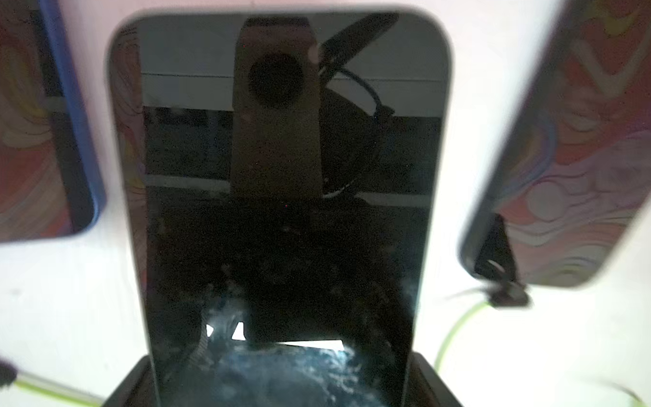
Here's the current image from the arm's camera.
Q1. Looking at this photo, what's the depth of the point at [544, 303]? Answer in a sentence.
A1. The point at [544, 303] lies at roughly 0.181 meters from the camera.

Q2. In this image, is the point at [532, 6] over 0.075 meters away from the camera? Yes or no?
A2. Yes.

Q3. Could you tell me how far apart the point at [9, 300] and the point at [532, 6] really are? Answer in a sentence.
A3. Going straight from the point at [9, 300] to the point at [532, 6] covers 0.205 meters.

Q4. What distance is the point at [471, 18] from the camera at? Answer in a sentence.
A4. The point at [471, 18] has a depth from the camera of 0.111 meters.

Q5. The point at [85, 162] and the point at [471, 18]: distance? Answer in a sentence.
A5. The point at [85, 162] and the point at [471, 18] sit about 0.129 meters from each other.

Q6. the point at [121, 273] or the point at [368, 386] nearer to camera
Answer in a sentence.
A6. Looking at the point at [121, 273] and the point at [368, 386], what sits nearer the lens is the point at [368, 386].

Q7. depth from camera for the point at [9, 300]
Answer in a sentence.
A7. The depth of the point at [9, 300] is 0.102 meters.

